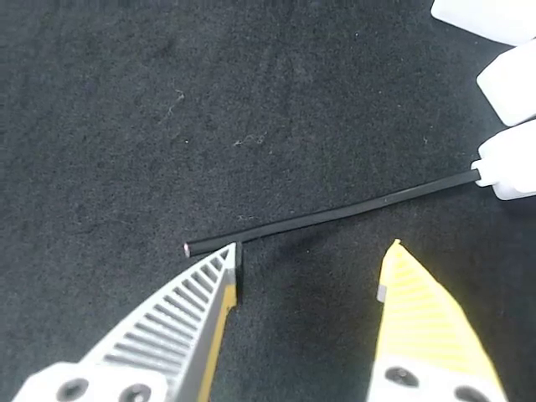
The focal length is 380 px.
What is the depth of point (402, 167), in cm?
17.2
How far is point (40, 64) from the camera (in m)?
0.186
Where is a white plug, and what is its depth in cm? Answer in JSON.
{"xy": [507, 163], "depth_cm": 15.8}
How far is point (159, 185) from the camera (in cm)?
17.2
